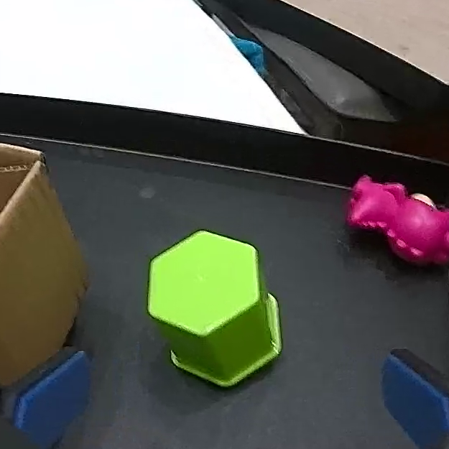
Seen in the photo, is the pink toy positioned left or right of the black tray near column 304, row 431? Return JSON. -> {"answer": "right"}
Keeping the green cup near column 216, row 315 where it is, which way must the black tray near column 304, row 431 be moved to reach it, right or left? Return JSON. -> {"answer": "left"}
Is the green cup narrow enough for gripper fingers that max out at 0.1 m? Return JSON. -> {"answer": true}
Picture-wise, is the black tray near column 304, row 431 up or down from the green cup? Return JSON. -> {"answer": "down"}
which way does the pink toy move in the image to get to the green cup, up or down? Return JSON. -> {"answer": "down"}
